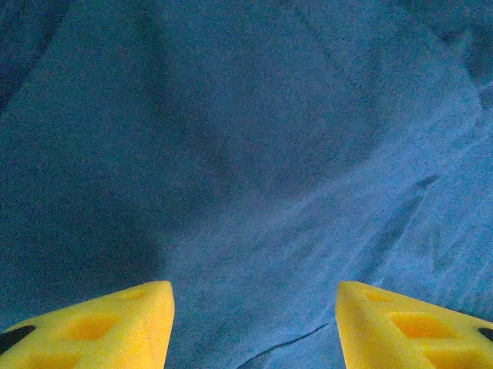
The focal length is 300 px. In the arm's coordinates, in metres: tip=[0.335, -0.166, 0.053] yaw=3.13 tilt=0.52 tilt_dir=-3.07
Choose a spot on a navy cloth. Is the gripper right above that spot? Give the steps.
Navy cloth: at (254, 154)
Going straight down, the gripper lands at: (211, 243)
Error right in the picture ≈ 0.020 m
Error up in the picture ≈ 0.034 m
Picture right, in the arm's axes = (cos(yaw), sin(yaw)) = (cos(3.13), sin(3.13)) = (-1.000, 0.012)
Picture up, in the arm's axes = (-sin(yaw), cos(yaw)) = (-0.012, -1.000)
Move = error right * picture right + error up * picture up = 0.020 * (-1.000, 0.012) + 0.034 * (-0.012, -1.000) = (-0.020, -0.034) m
Goal = tip + move = (0.335, -0.166) + (-0.020, -0.034) = (0.315, -0.200) m
Length of the move = sqrt((-0.020)^2 + (-0.034)^2) = 0.039 m
Lined up (within 0.02 m)? 0.039 >= 0.02, so no
